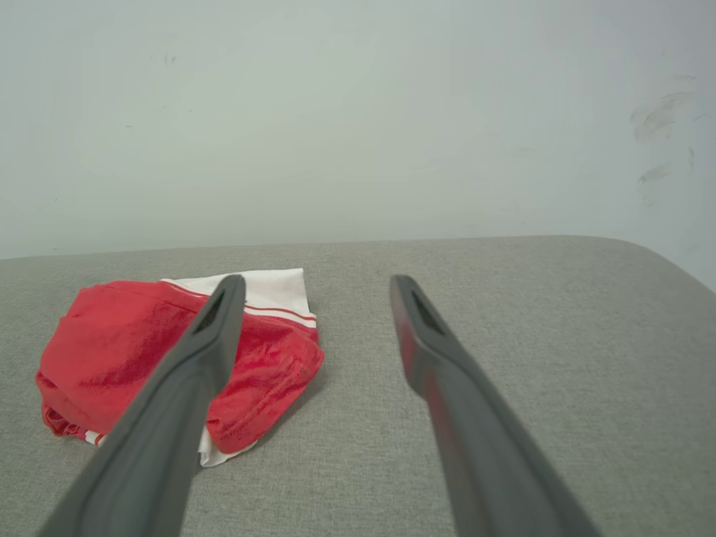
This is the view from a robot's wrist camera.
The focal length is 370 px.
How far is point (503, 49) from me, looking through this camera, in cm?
about 53.1 centimeters

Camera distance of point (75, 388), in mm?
about 202 millimeters

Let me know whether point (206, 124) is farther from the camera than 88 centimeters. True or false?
false

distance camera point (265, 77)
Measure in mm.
about 535 millimeters

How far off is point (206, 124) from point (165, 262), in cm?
about 25.2 centimeters

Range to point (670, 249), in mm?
about 697 millimeters

